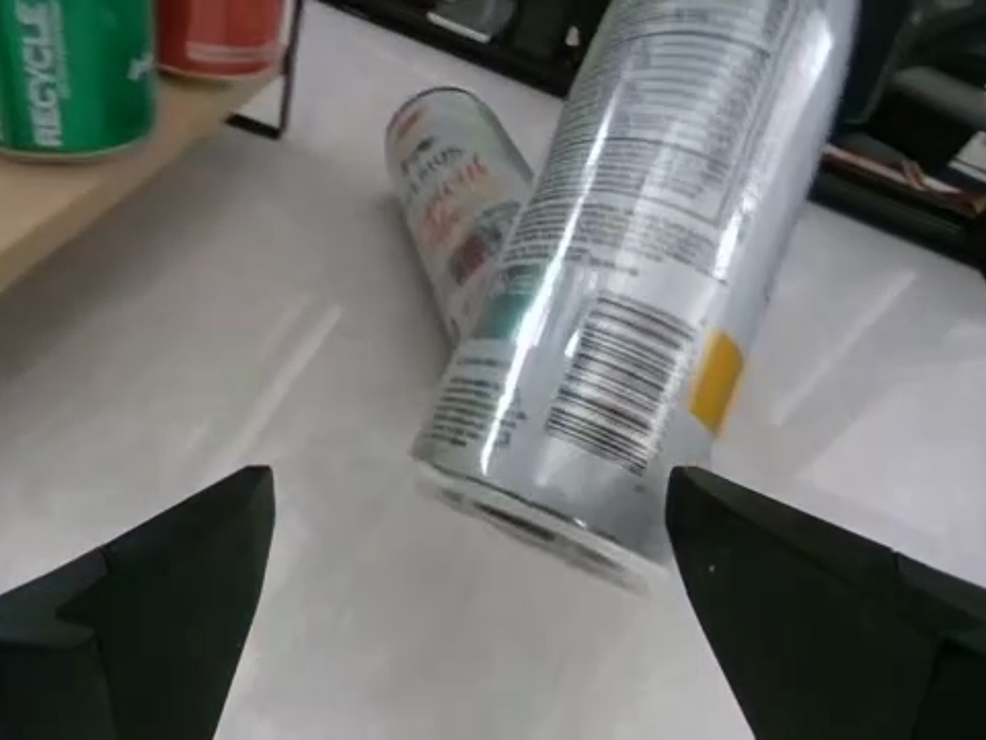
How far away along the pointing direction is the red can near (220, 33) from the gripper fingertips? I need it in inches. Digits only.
7
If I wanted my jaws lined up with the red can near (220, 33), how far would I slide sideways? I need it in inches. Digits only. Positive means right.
-3
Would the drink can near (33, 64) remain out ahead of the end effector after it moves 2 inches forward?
Yes
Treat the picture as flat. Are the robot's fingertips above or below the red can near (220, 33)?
Below
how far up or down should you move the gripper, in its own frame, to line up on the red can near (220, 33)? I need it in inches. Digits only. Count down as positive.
-4
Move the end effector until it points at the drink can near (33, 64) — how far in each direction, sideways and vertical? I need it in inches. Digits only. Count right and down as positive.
-4, -3
